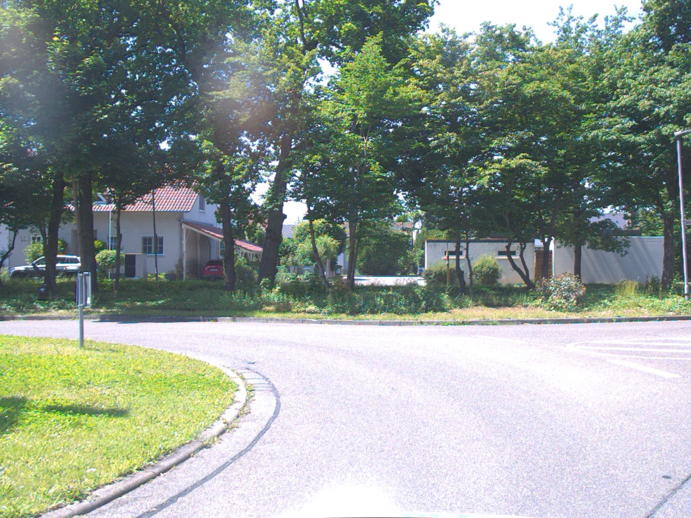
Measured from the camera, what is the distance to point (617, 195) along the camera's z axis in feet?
77.8

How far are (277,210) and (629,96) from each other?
38.9ft

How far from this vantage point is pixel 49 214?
979 inches

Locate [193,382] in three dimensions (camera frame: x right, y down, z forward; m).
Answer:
(-1.69, 1.31, 7.87)

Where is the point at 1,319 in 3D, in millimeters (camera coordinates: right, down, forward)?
(-9430, 1592, 19633)

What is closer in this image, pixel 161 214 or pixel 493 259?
pixel 493 259

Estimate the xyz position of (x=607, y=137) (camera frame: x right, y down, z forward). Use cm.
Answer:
(821, -366, 2154)

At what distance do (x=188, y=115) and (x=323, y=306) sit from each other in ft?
27.9

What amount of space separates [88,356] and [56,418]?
409 cm

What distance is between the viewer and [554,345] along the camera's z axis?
39.9ft

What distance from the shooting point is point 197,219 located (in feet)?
151

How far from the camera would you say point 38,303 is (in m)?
21.7

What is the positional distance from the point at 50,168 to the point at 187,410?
2092cm

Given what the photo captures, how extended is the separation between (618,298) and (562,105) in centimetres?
849

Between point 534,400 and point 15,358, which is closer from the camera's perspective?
point 534,400

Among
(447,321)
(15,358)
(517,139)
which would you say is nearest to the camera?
(15,358)

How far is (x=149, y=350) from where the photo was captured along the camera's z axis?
11.3m

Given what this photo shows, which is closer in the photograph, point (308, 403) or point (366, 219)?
point (308, 403)

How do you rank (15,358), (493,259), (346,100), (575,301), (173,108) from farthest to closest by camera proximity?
(493,259) → (173,108) → (346,100) → (575,301) → (15,358)

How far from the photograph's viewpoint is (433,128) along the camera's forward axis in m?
25.3

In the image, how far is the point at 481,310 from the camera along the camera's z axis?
18912mm

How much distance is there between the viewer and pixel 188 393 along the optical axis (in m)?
7.39

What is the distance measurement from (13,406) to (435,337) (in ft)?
28.4
